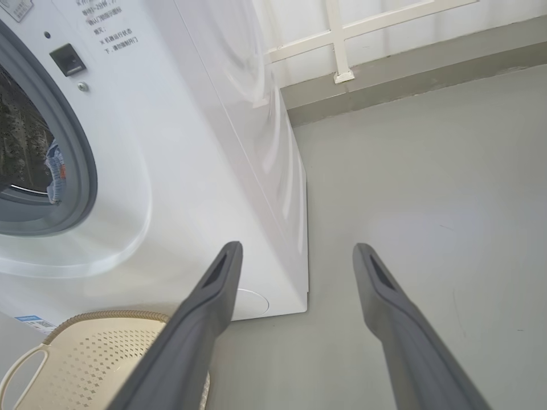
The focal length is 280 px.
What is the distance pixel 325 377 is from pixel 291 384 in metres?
0.05

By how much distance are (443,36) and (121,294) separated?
126.6 cm

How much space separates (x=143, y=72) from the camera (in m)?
0.23

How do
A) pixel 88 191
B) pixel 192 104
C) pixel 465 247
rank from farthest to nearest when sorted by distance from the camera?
pixel 465 247 → pixel 88 191 → pixel 192 104

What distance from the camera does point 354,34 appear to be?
0.91 m

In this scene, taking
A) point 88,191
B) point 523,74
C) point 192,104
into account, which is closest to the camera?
point 192,104

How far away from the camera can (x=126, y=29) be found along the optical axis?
0.21 m

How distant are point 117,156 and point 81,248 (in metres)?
0.20

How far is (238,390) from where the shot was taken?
0.43 meters

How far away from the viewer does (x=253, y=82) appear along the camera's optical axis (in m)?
0.42

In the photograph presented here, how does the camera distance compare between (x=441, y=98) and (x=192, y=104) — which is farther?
(x=441, y=98)

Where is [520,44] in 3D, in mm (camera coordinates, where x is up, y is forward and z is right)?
(508, 806, 779)

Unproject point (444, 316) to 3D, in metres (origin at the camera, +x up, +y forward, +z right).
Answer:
(-0.167, 0.400, 0.256)

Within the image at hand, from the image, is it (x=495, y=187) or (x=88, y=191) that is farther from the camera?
(x=495, y=187)

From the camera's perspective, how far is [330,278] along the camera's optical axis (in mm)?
521

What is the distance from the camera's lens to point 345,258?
1.774 ft

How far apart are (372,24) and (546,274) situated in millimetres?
868

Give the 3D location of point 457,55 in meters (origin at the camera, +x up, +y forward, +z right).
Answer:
(0.498, 0.878, 0.611)

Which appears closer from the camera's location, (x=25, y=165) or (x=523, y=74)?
(x=25, y=165)

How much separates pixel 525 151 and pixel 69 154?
82.3 centimetres

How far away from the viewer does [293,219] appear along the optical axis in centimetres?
49.6

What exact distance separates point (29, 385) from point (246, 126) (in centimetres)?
52.9

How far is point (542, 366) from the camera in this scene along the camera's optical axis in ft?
1.02
